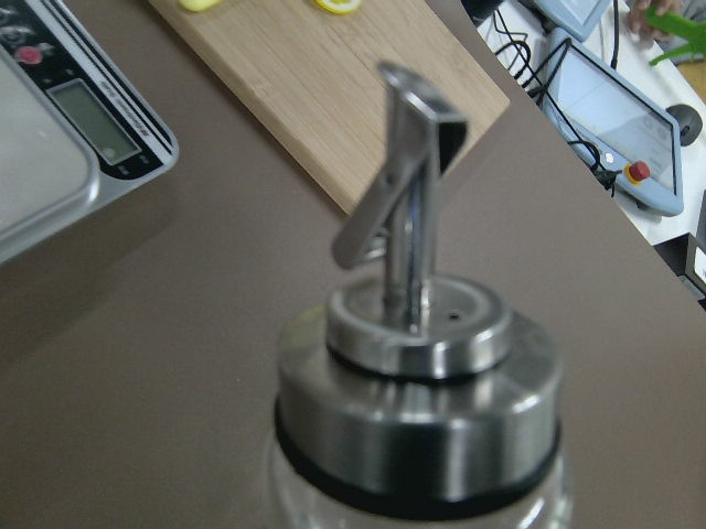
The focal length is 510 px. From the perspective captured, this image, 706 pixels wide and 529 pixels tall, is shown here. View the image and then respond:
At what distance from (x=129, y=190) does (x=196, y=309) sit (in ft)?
0.258

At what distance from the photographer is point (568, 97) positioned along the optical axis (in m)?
0.743

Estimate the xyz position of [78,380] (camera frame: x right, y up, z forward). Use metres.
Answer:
(-0.143, -0.061, 0.265)

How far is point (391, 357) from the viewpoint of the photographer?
18.8 cm

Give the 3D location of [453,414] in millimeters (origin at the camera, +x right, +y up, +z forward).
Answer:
(35, -54, 180)

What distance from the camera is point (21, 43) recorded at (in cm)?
28.6

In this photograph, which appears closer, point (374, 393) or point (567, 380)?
point (374, 393)

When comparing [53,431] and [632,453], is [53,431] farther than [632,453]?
No

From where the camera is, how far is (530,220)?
19.19 inches

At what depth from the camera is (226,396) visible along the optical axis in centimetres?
29.8

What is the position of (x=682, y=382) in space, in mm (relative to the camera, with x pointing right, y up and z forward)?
(335, -123, 520)

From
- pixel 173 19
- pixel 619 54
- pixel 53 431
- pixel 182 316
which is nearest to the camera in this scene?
pixel 53 431

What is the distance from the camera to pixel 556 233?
501 millimetres

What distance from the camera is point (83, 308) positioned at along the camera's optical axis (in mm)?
277

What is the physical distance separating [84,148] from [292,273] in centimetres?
14.4

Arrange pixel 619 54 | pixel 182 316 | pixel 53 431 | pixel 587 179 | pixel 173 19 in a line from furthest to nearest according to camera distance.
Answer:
pixel 619 54
pixel 587 179
pixel 173 19
pixel 182 316
pixel 53 431

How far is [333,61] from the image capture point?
407mm

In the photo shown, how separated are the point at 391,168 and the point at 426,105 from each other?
0.080ft

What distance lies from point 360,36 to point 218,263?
23.8cm

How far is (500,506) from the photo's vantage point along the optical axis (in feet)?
0.648

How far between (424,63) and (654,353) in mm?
367

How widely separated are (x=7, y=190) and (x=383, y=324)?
19.3 centimetres

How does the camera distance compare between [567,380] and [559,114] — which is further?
[559,114]
